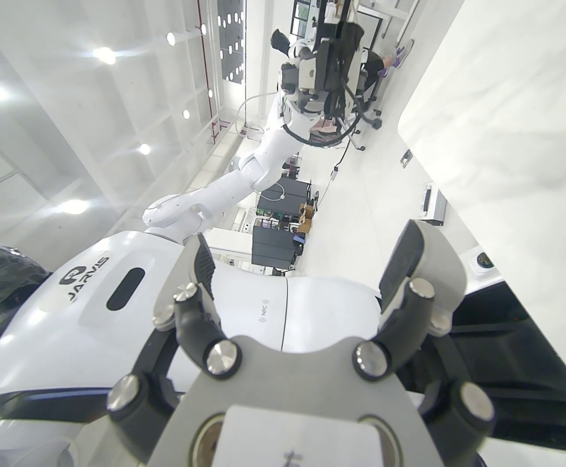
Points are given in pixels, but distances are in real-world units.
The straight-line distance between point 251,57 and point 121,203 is 525 centimeters.
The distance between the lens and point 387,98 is 222 centimeters.
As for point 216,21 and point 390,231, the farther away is point 216,21.
